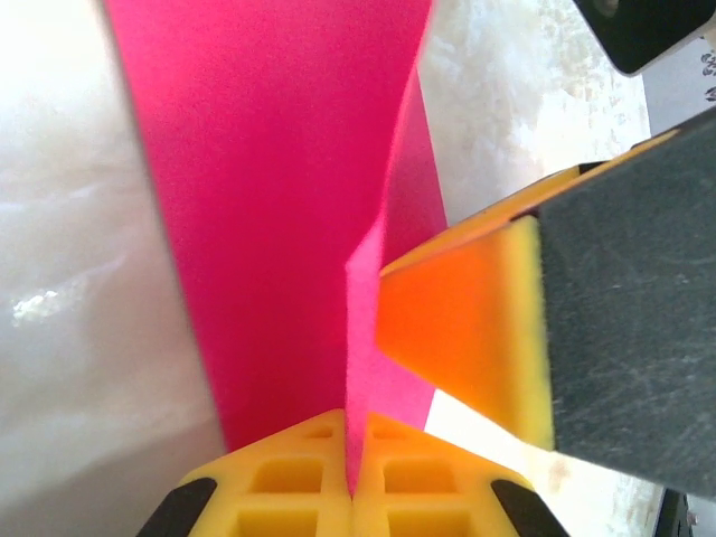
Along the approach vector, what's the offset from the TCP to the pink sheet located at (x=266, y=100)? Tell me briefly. Looks like 3.4 centimeters.
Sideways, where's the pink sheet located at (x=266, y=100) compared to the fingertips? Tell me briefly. I'd say 1.9 centimeters left.
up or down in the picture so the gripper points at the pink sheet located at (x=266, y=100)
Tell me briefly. Go up to aim at the pink sheet located at (x=266, y=100).
